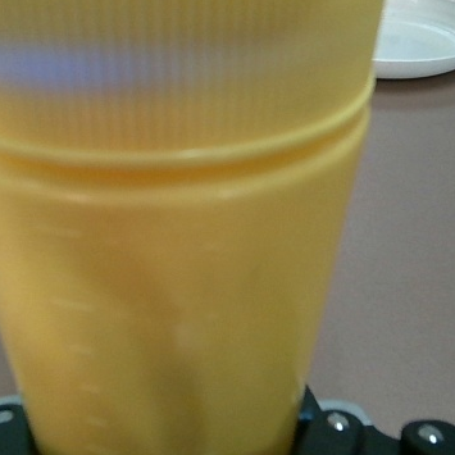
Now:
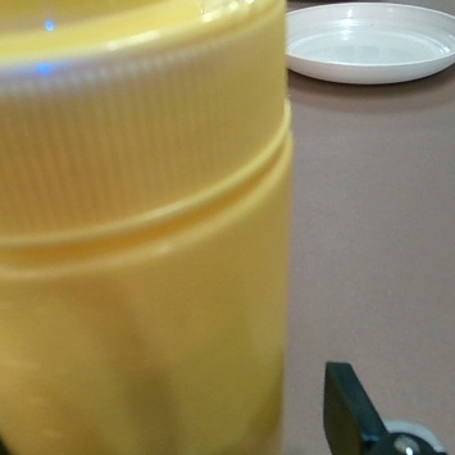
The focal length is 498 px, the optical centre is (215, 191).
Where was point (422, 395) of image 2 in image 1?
[419, 401]
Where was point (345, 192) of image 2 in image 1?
[356, 192]
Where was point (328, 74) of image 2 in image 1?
hidden
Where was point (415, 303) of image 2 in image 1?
[419, 309]
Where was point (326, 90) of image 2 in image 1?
hidden
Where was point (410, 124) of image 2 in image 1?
[426, 123]
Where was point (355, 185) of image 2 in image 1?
[367, 185]
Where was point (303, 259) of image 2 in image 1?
hidden
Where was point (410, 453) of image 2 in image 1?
on the gripper
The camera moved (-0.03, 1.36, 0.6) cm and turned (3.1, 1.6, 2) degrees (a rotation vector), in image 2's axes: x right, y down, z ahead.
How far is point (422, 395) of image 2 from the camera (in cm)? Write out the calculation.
Same point in image 1: (419, 401)
Lens distortion: small
Corrected for the turn = (419, 401) rotated by (-3.1, -1.6, -2) degrees = (415, 424)
Shift in y = 424 − 395 = 29 px
Pixels from centre = 424 − 191 = 233 px
Depth = (focal length × move down − pixels from centre × move ahead) / shift = (498 × 1.36 − 233 × 0.6) / 29 = (677.28 − 139.8) / 29 = 537.48 / 29 = 18.5 cm
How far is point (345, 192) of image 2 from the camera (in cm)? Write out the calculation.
Same point in image 1: (356, 192)
Lens distortion: small
Corrected for the turn = (356, 192) rotated by (-3.1, -1.6, -2) degrees = (342, 214)
Shift in y = 214 − 192 = 22 px
Pixels from centre = 214 − 191 = 23 px
Depth = (focal length × move down − pixels from centre × move ahead) / shift = (498 × 1.36 − 23 × 0.6) / 22 = (677.28 − 13.8) / 22 = 663.48 / 22 = 30.2 cm
